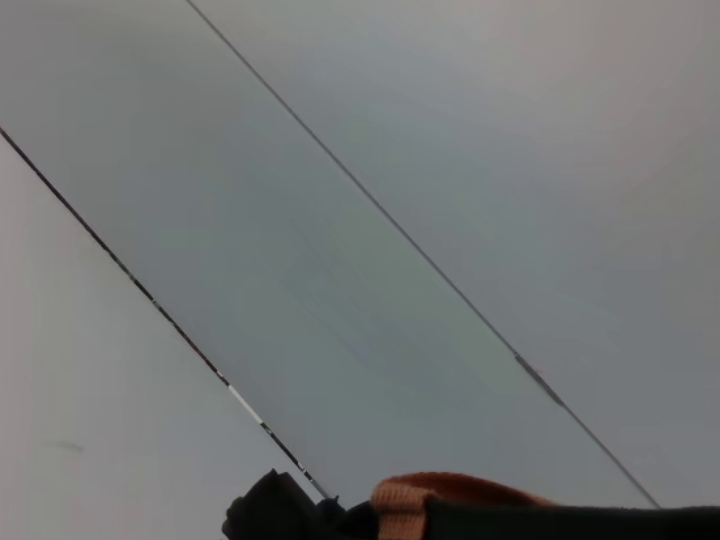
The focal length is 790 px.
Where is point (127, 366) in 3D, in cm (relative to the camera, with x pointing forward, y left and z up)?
(88.1, 25.6, -10.7)

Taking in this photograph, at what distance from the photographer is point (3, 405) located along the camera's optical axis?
820mm

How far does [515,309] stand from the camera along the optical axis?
1.819 ft

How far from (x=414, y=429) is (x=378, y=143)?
0.284 metres

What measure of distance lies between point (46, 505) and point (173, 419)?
149 millimetres

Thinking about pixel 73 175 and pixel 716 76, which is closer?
pixel 716 76

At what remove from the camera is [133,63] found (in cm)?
70.1

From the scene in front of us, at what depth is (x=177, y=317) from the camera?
2.978ft

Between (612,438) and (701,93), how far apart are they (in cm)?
26.6

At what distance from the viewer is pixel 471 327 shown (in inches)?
23.39

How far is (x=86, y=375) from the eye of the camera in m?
0.862

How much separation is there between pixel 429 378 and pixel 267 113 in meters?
0.253

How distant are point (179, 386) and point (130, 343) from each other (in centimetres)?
7.3

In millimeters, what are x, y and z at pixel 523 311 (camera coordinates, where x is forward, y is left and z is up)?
(550, -114, -29)

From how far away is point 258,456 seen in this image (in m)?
0.892

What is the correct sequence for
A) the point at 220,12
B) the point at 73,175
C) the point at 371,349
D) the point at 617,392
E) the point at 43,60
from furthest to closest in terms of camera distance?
the point at 73,175
the point at 43,60
the point at 371,349
the point at 220,12
the point at 617,392

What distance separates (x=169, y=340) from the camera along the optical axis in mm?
911

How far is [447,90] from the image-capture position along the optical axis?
0.493m

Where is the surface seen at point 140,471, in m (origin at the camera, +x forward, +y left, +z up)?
(0.841, 0.230, -0.211)

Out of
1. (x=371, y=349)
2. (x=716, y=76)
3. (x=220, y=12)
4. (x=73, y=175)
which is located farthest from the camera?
(x=73, y=175)

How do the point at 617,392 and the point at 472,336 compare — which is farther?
the point at 472,336

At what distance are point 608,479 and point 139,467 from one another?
0.492 metres

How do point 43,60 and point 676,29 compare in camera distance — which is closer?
point 676,29
